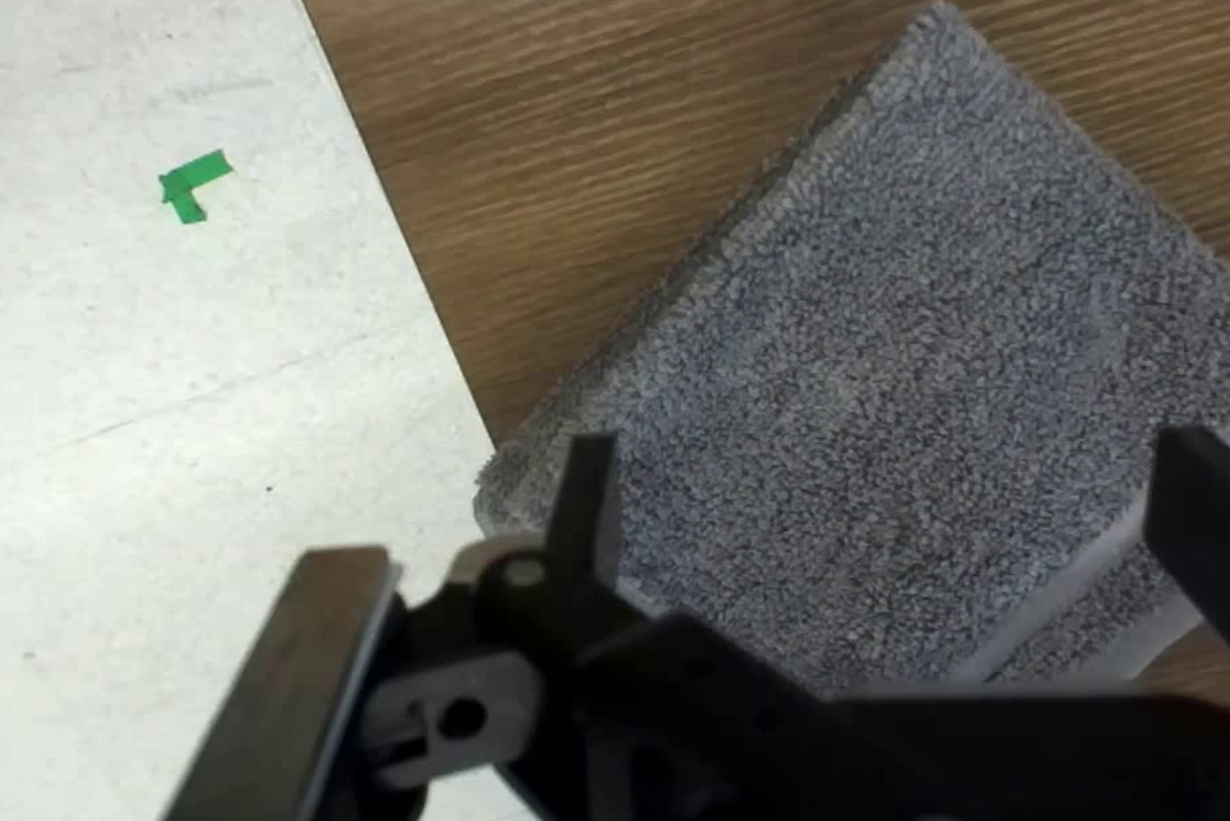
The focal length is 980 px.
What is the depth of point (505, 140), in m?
0.246
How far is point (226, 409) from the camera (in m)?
0.977
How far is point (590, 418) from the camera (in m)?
0.244
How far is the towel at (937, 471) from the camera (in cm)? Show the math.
Real size ≈ 13.0 cm
Edge pixels: (697, 243), (1071, 598)
Apparent size = √((1071 - 697)² + (598 - 243)²) = 516 px
Depth = focal length · real size / apparent size = 980 · 13.0 / 516 = 24.7 cm
